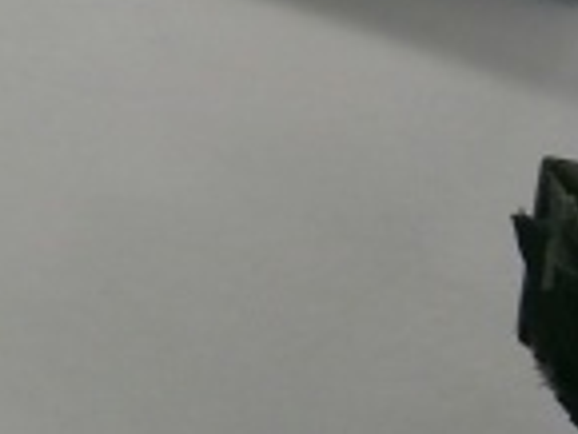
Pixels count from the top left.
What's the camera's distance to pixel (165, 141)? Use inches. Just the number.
9.7
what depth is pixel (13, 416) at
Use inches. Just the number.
7.8
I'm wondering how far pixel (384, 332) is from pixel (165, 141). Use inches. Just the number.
3.3
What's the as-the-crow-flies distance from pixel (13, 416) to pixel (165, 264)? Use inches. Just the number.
2.1
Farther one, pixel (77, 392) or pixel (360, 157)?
pixel (360, 157)
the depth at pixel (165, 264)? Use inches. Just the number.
8.7
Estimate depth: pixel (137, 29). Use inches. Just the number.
10.8
